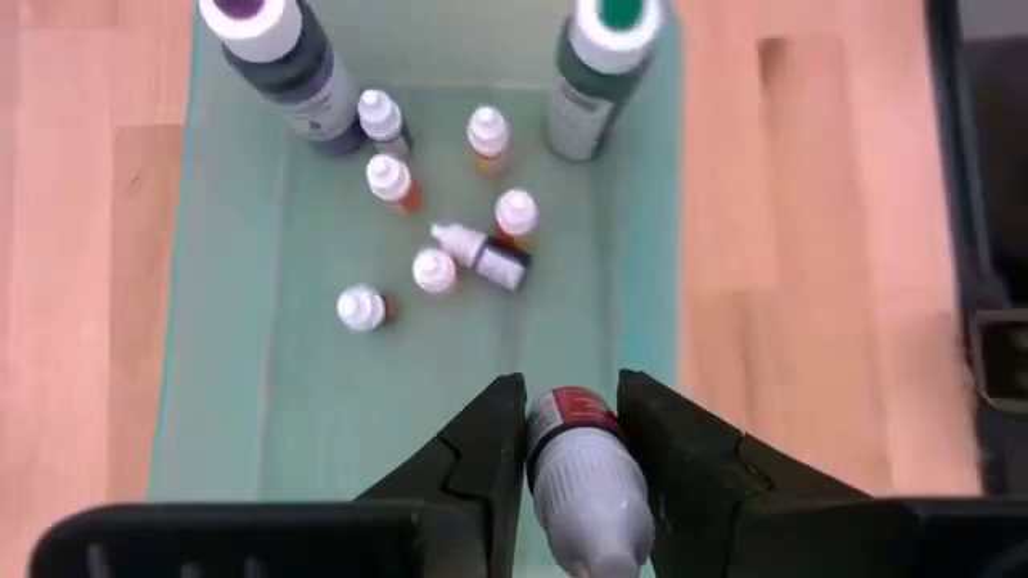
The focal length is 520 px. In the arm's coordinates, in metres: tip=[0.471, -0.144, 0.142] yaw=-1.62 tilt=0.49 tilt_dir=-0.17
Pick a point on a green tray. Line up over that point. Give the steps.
Green tray: at (217, 400)
Going straight down, the gripper lands at: (566, 385)
Offset right in the picture ≈ -0.147 m
Offset up in the picture ≈ -0.012 m
Picture right, in the arm's axes = (cos(yaw), sin(yaw)) = (cos(-1.62), sin(-1.62)) = (-0.049, -0.999)
Picture up, in the arm's axes = (-sin(yaw), cos(yaw)) = (0.999, -0.049)
Move = offset right × picture right + offset up × picture up = -0.147 × (-0.049, -0.999) + (-0.012) × (0.999, -0.049) = (-0.005, 0.147) m
Target = tip + move = (0.471, -0.144) + (-0.005, 0.147) = (0.466, 0.003) m
Length of the move = √((-0.005)² + 0.147²) = 0.147 m
Lined up before the move (within 0.02 m)? 0.147 ≥ 0.02, so no
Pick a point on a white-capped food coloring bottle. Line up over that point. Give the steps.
White-capped food coloring bottle: at (582, 472)
Going straight down, the gripper lands at: (566, 385)
Offset right in the picture ≈ -0.002 m
Offset up in the picture ≈ -0.012 m
Picture right, in the arm's axes = (cos(yaw), sin(yaw)) = (cos(-1.62), sin(-1.62)) = (-0.049, -0.999)
Picture up, in the arm's axes = (-sin(yaw), cos(yaw)) = (0.999, -0.049)
Move = offset right × picture right + offset up × picture up = -0.002 × (-0.049, -0.999) + (-0.012) × (0.999, -0.049) = (-0.012, 0.003) m
Target = tip + move = (0.471, -0.144) + (-0.012, 0.003) = (0.459, -0.141) m
Length of the move = √((-0.012)² + 0.003²) = 0.012 m
Lined up before the move (within 0.02 m)? 0.012 < 0.02, so yes
